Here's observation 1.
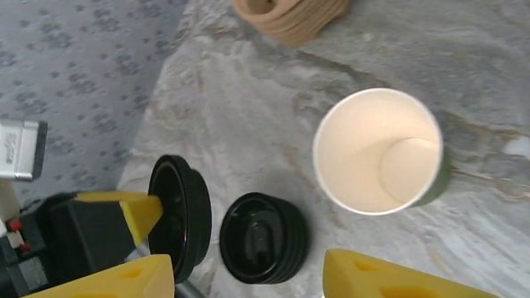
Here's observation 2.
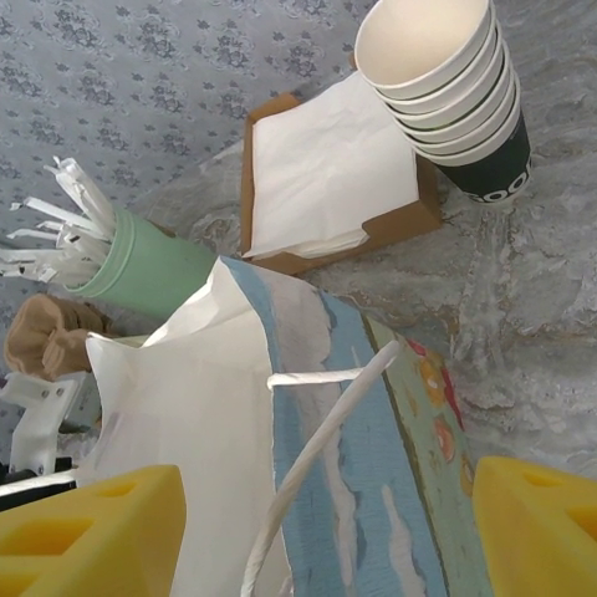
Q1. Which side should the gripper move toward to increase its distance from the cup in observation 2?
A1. left

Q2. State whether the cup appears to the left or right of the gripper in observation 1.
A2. right

